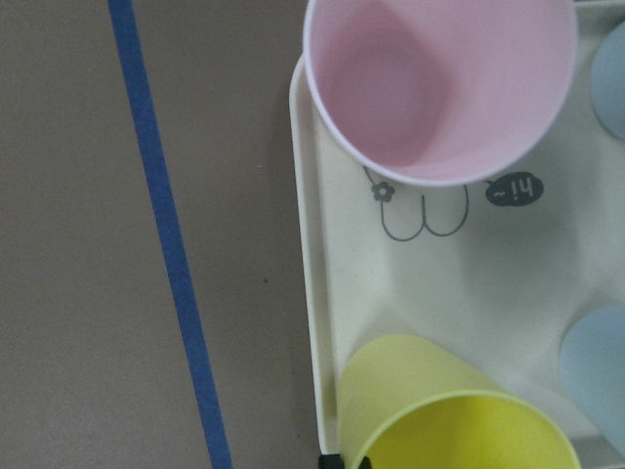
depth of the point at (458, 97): 18.8 centimeters
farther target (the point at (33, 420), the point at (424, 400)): the point at (33, 420)
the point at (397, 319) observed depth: 21.9 centimeters
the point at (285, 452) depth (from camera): 22.5 centimeters
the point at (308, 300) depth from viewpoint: 21.4 centimeters
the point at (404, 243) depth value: 21.5 centimeters
